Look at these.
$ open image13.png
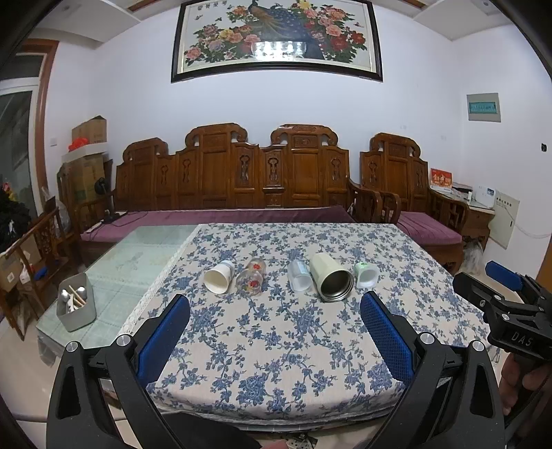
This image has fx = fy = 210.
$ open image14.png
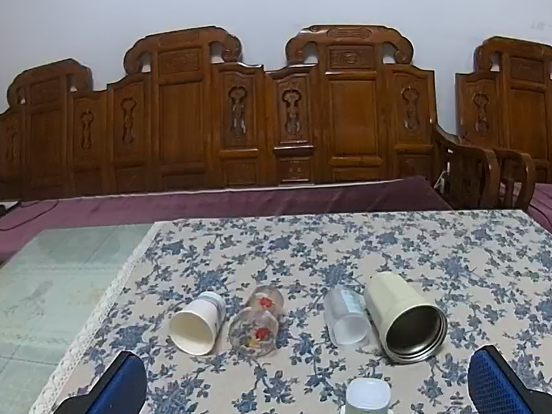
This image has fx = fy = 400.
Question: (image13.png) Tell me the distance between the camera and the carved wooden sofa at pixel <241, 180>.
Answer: 157.9 cm or so.

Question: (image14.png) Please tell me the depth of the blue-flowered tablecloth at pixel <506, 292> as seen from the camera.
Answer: 65.2 cm from the camera.

